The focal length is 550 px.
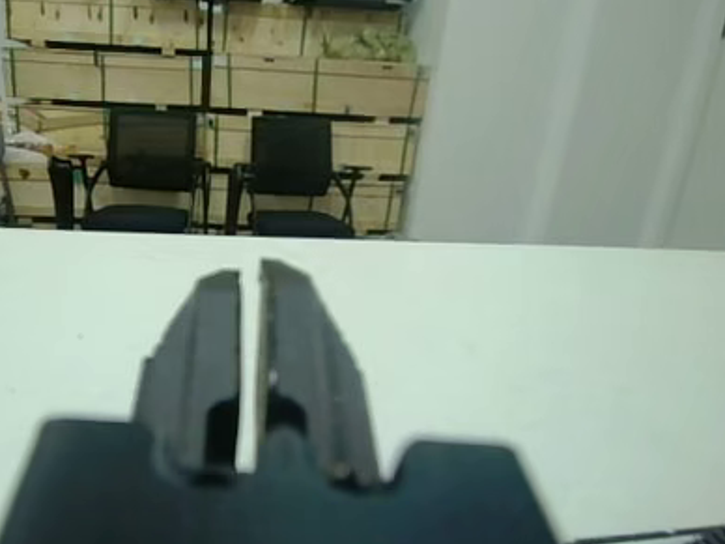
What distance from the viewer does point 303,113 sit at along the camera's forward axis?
284.1 cm

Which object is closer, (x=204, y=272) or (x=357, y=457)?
(x=357, y=457)

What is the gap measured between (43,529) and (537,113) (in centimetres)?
294.5

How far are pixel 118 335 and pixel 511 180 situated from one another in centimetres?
269.9

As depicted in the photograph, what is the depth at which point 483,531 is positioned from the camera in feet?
0.182

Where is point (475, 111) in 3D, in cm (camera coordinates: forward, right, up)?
(278.5, 49.5, 72.7)

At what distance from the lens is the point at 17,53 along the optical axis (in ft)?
8.729

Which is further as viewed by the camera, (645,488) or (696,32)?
(696,32)

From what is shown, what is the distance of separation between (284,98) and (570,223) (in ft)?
4.911

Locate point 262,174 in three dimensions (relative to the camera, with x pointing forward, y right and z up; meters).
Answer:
(2.662, -0.476, 0.468)

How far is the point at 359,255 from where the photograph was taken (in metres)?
0.646

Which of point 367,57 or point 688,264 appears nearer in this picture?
point 688,264

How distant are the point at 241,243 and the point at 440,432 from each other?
40.7 centimetres

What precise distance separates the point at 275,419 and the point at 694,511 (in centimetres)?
26.3

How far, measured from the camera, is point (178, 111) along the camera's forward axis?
273.1 centimetres

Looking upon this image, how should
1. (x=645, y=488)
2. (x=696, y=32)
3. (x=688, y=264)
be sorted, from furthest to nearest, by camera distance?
(x=696, y=32) > (x=688, y=264) > (x=645, y=488)

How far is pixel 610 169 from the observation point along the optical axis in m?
2.757

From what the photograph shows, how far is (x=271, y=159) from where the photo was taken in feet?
8.740

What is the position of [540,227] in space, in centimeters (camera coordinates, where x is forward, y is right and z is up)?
(285.6, 81.0, 19.9)

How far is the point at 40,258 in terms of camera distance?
49.2 centimetres

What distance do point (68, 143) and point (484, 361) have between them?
9.688ft

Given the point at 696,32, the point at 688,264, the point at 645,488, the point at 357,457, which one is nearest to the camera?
the point at 357,457

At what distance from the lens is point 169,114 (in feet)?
8.702
